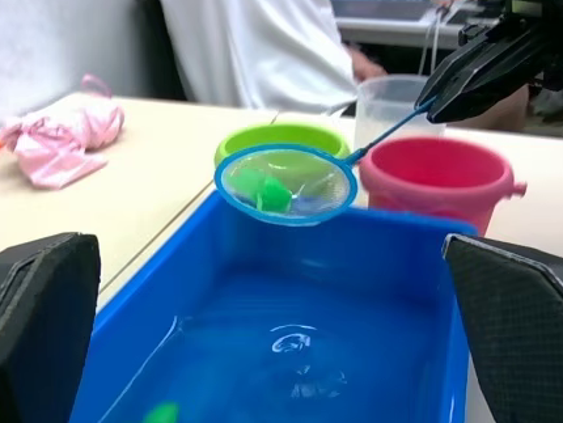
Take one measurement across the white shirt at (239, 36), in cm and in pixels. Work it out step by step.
Real size ≈ 34.1 cm
Endpoints: (170, 36), (339, 36)
Size in the image = 339 - 170 = 169 px
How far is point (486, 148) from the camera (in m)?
0.354
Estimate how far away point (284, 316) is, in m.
0.361
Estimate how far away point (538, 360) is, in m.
0.070
